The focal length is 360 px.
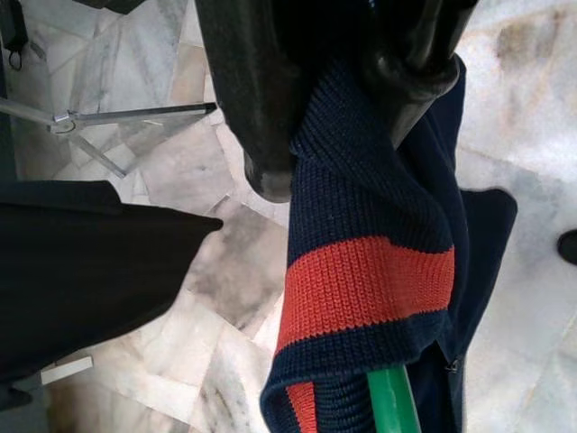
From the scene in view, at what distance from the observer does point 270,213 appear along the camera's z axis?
93.7 cm

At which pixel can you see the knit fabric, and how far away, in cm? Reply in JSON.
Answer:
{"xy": [370, 271], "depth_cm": 5.9}

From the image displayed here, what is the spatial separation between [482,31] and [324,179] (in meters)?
0.834

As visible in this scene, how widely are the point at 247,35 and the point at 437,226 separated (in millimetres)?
48

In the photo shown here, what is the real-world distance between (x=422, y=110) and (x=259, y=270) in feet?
2.958

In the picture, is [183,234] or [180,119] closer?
[183,234]

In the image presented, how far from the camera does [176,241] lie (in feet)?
2.876

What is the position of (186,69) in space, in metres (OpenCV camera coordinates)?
(-0.300, -0.459, 1.080)

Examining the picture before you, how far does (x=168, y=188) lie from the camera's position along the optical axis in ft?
3.625

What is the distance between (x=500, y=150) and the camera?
683mm

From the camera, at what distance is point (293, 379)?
5.9 centimetres

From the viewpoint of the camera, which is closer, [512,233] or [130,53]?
[512,233]

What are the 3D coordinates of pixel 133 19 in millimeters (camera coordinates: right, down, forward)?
(-504, -670, 1188)

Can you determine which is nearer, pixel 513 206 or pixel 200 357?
pixel 513 206

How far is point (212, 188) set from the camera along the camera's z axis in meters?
1.026

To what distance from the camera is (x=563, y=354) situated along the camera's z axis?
63.1 centimetres

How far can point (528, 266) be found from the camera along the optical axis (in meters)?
0.656
